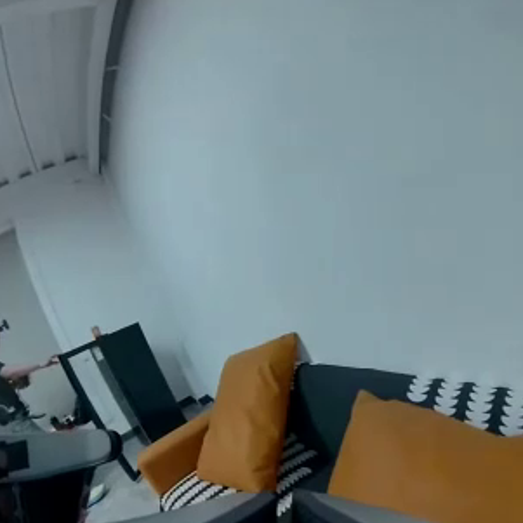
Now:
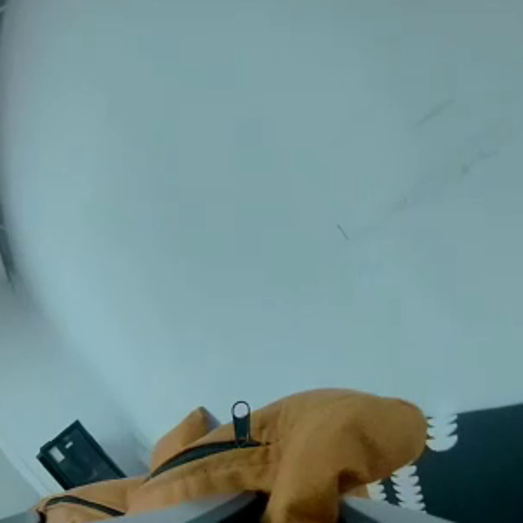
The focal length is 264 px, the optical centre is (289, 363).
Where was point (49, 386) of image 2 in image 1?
[116, 284]
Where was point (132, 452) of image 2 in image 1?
[178, 367]
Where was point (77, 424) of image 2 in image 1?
[136, 326]
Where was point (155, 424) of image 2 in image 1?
[221, 344]
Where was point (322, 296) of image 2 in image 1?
[499, 260]
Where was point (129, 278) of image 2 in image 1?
[273, 189]
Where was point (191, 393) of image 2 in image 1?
[291, 318]
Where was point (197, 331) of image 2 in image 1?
[338, 257]
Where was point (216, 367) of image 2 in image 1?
[341, 297]
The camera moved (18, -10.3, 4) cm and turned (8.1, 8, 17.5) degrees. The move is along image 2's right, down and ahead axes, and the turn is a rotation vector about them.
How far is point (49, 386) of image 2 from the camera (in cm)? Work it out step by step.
Same point in image 1: (116, 284)
Lens distortion: too large to triangulate
Depth by eye: about 194.4 cm
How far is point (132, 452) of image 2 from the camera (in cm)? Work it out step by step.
Same point in image 1: (178, 367)
Lens distortion: too large to triangulate
Depth by eye: about 231.8 cm
